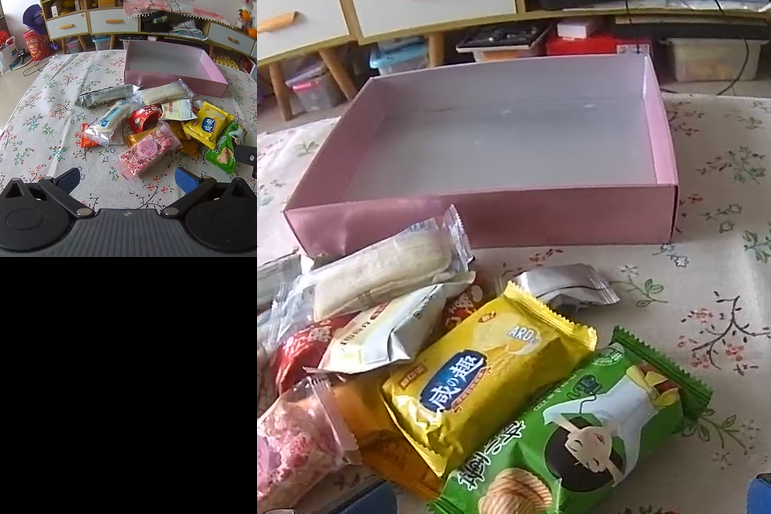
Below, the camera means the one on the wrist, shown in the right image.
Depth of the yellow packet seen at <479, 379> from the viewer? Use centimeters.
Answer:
Looks like 21.7 cm.
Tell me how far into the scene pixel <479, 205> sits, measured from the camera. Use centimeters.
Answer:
Maybe 32.4 cm.
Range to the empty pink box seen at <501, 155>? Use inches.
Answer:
Somewhere near 16.6 in.
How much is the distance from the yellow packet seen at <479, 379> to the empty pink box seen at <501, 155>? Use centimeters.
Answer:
Best guess: 24.4 cm.
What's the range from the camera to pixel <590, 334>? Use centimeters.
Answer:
It's roughly 22.3 cm from the lens.
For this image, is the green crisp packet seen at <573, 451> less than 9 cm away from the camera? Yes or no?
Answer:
No.
